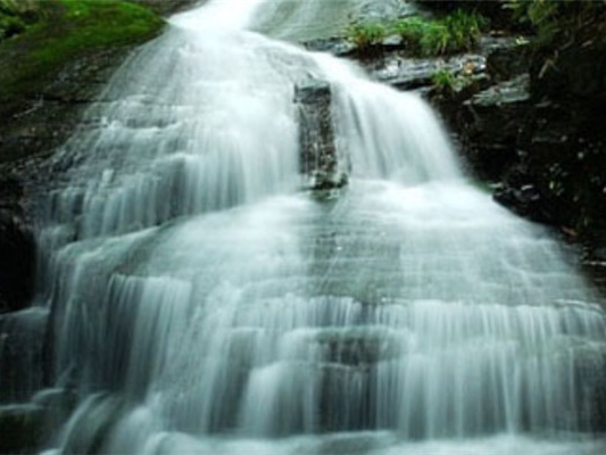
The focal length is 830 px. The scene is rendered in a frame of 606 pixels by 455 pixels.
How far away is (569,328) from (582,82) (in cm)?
237

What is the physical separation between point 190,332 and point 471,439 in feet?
7.03

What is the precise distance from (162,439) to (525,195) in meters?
3.76

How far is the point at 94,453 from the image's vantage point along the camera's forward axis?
5618 mm

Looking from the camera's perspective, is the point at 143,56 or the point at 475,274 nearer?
the point at 475,274

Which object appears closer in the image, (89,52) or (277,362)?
(277,362)

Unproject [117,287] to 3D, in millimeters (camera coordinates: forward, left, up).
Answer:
(6411, 1439, -464)

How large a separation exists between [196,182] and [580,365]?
3.96m

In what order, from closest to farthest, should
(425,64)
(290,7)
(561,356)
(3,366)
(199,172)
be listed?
(561,356) → (3,366) → (199,172) → (425,64) → (290,7)

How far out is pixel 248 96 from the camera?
910 cm

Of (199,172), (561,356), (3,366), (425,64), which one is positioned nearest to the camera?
(561,356)

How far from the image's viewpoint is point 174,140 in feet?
26.4

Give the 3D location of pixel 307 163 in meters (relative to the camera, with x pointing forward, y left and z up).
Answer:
(8.23, -0.05, 0.64)

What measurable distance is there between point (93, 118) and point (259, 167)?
68.7 inches

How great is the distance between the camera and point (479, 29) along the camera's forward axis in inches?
421

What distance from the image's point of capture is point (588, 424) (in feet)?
16.6

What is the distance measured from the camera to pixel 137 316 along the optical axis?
624 centimetres

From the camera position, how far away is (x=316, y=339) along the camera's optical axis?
5617mm

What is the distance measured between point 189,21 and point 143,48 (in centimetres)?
319

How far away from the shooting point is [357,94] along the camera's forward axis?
29.6ft

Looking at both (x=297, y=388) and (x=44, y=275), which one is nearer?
(x=297, y=388)

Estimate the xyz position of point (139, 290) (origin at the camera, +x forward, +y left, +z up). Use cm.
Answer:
(633, 125, -48)

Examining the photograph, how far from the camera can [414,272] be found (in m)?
6.26
